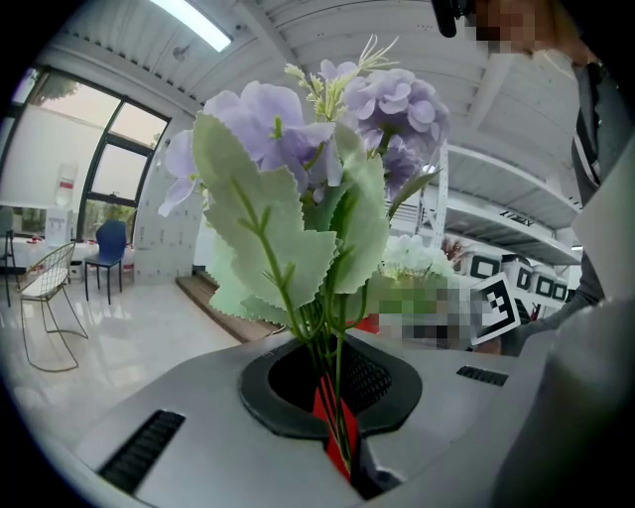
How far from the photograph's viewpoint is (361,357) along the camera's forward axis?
0.226 ft

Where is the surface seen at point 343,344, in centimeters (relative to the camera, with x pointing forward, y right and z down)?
(8.3, 1.4, 5.6)

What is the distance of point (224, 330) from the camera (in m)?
1.192

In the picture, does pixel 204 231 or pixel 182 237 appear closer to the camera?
pixel 182 237

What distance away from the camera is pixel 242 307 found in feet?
0.273

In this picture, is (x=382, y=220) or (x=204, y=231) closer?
(x=382, y=220)

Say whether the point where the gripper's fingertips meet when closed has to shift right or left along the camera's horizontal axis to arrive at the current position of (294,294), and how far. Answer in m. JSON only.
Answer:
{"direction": "left", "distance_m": 0.022}

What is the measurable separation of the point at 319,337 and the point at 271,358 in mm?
34

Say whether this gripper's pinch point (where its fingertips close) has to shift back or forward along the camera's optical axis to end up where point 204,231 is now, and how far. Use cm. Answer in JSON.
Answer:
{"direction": "forward", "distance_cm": 197.2}

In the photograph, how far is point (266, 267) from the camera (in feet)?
0.234

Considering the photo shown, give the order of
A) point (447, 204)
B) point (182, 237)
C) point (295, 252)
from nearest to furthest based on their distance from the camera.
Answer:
point (295, 252) < point (447, 204) < point (182, 237)

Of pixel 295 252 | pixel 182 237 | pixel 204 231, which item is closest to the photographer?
pixel 295 252

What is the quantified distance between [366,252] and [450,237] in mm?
1236

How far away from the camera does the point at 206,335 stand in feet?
3.520

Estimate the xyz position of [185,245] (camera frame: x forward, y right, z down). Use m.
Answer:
(1.830, -2.080, -0.115)

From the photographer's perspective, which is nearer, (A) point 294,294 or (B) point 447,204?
(A) point 294,294

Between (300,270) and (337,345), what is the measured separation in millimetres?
55

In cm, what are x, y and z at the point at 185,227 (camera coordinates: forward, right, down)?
(177.7, -203.7, -38.0)

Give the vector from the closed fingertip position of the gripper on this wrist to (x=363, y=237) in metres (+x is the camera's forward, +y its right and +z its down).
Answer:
(-0.032, 0.015, -0.062)

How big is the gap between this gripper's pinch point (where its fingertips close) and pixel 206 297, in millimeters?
2130

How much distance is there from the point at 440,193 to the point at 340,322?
101.5 cm

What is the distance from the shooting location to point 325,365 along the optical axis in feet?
0.288

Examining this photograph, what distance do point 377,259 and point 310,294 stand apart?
40 mm

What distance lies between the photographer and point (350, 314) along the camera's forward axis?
0.093 meters

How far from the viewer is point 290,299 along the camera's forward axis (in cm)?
7.5

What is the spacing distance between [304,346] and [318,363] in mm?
22

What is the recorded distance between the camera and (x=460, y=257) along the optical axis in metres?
0.827
